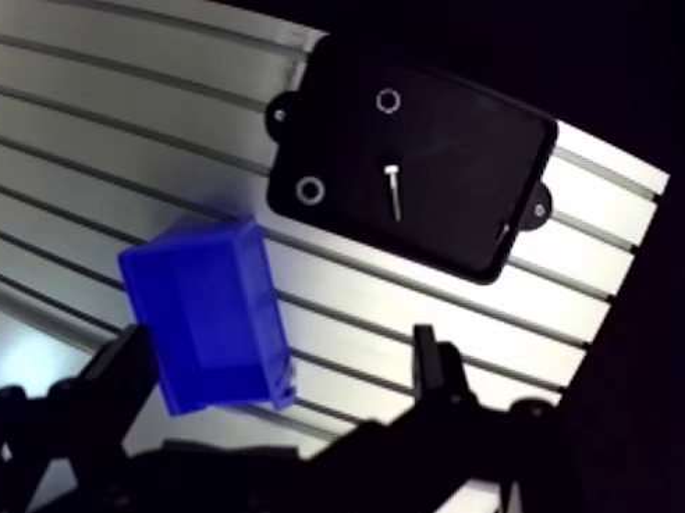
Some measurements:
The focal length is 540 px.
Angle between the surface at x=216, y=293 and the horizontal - 2 deg
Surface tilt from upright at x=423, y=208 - 89 deg
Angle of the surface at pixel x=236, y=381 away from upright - 22 deg
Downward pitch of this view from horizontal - 71 deg
